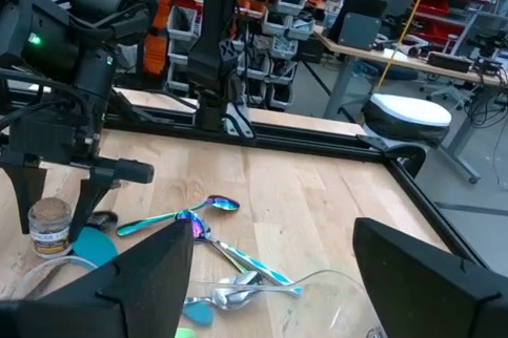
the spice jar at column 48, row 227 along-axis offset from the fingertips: 203 mm
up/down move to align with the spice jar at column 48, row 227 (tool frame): Down by 115 mm
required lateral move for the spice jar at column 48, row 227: Left
